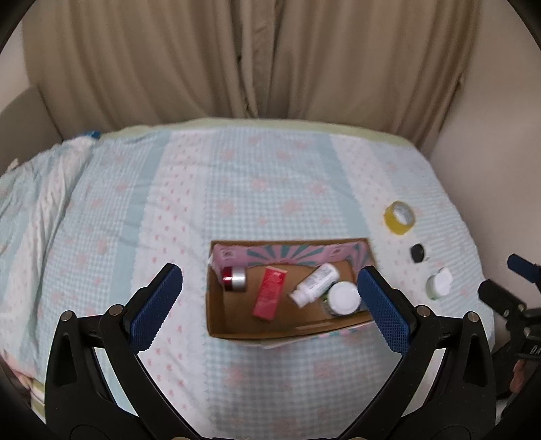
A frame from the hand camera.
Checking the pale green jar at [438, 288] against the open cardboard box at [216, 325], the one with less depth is the open cardboard box.
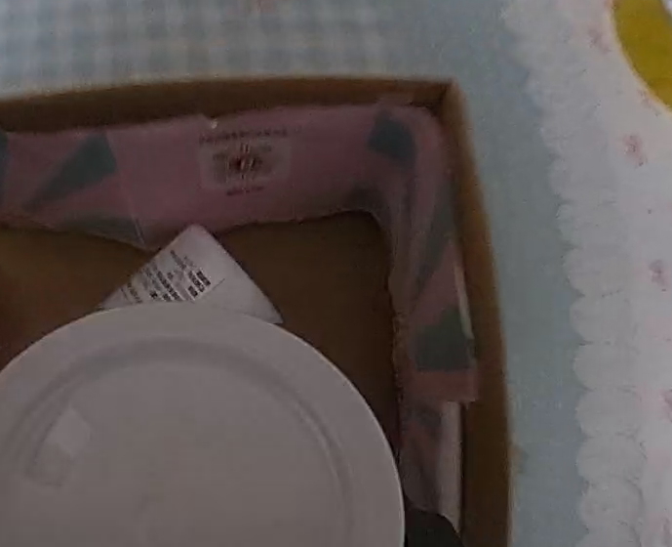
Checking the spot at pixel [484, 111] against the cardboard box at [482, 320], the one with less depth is the cardboard box at [482, 320].
